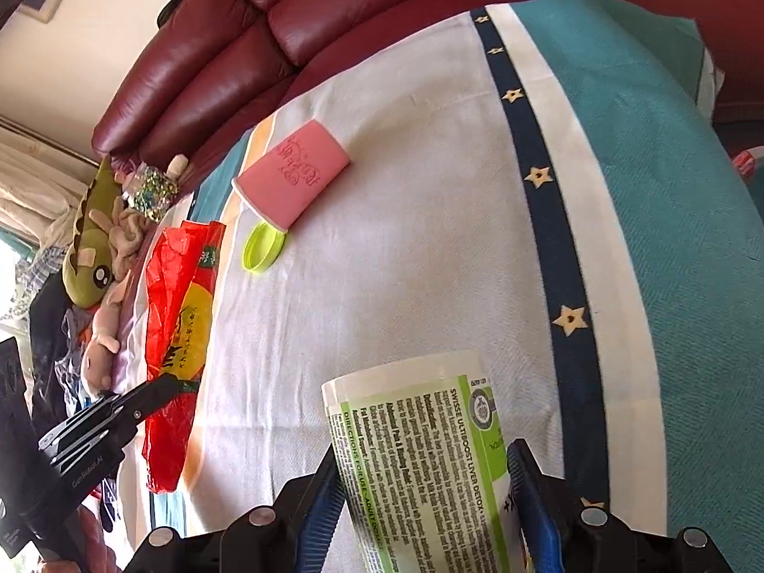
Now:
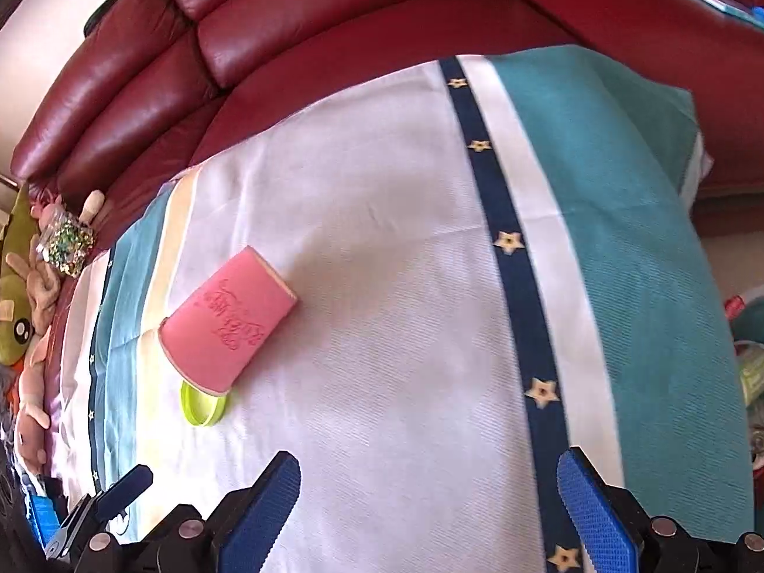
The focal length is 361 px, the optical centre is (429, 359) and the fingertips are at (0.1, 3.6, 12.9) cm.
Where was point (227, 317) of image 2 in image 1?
[291, 159]
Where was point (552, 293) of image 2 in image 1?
[547, 119]
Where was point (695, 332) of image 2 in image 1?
[675, 130]
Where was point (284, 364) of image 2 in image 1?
[334, 205]
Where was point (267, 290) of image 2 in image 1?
[326, 145]
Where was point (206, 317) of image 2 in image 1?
[275, 160]
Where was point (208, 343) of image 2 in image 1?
[273, 179]
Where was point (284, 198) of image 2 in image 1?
[347, 108]
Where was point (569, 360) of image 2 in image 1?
[561, 154]
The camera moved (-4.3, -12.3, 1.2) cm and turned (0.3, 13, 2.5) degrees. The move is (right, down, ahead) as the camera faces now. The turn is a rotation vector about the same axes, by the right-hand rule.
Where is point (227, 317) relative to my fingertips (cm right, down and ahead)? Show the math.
Same point in image 1: (291, 159)
Lens distortion: too large to triangulate
Estimated depth ≈ 19.3 cm
Right of the camera ≈ -12.2 cm
Down from the camera ≈ -2.5 cm
From the fingertips = (right, down, depth) - fingertips = (-12.2, -2.5, 19.3) - (0.1, 3.6, 12.9) = (-12.3, -6.1, 6.4) cm
Between the fingers? no
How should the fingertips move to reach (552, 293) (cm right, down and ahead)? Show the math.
Same point in image 1: (547, 119)
Lens distortion: too large to triangulate
Estimated depth ≈ 19.0 cm
Right of the camera ≈ 6.8 cm
Down from the camera ≈ -3.7 cm
From the fingertips = (right, down, depth) - fingertips = (6.8, -3.7, 19.0) - (0.1, 3.6, 12.9) = (6.7, -7.3, 6.1) cm
Between the fingers? no
